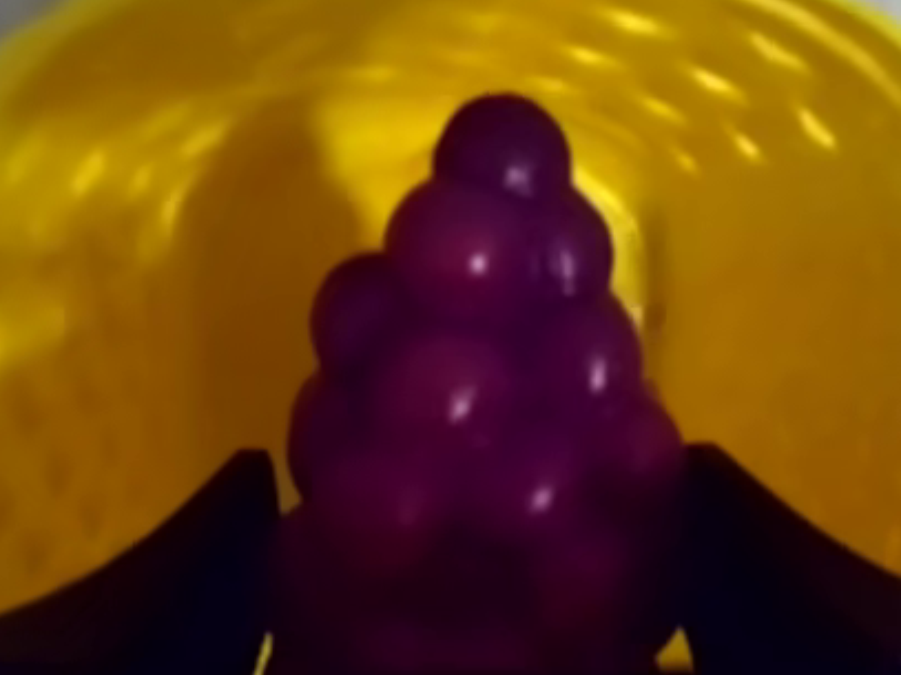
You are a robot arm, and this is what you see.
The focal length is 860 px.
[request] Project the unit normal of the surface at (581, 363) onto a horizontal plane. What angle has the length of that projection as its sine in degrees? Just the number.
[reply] 21
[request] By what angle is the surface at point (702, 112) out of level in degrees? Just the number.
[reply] 80
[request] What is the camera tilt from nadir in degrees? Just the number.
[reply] 9
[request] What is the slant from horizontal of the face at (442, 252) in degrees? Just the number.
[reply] 24
